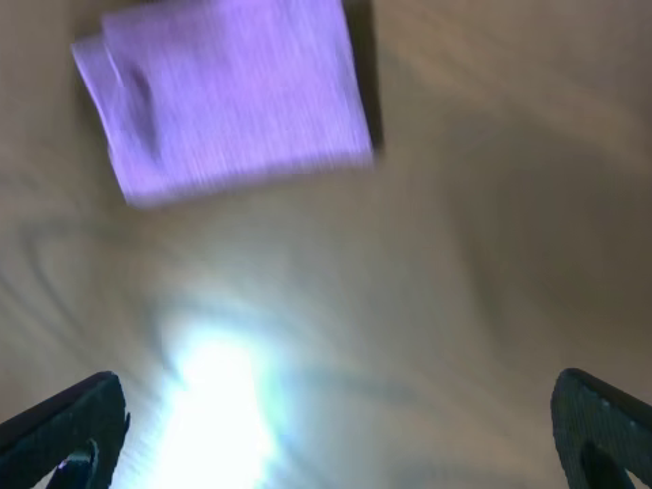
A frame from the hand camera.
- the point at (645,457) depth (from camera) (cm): 6.4
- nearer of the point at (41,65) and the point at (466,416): point at (466,416)
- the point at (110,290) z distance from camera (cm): 29.9
